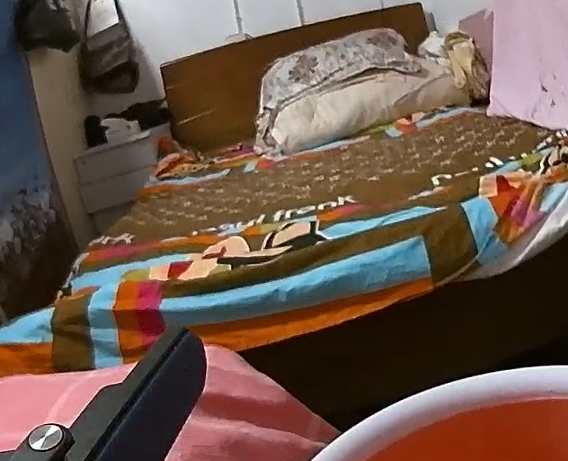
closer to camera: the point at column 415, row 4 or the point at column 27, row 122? The point at column 27, row 122
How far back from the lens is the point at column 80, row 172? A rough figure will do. 8 feet
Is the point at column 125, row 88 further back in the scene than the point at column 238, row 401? Yes
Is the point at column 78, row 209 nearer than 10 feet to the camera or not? Yes
